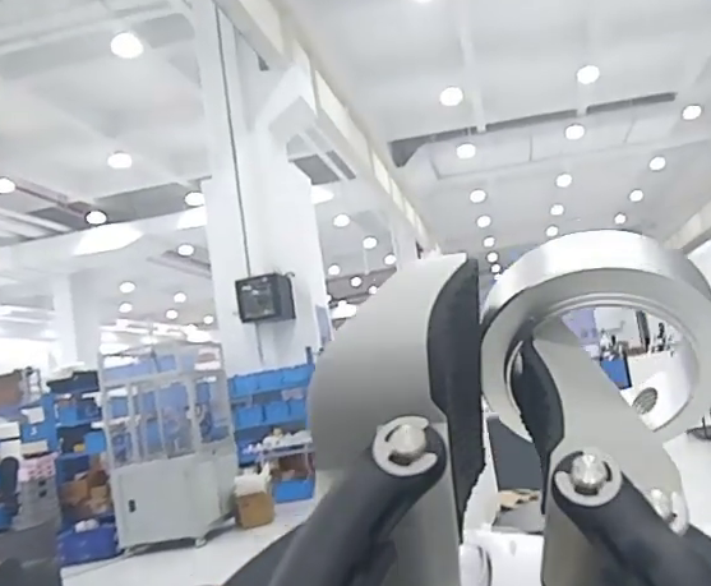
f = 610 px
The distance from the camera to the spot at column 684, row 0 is 6.69 meters.
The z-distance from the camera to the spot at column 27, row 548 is 4.49 meters.
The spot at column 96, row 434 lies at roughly 7.12 meters from the camera.
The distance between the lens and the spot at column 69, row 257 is 9.37 meters.
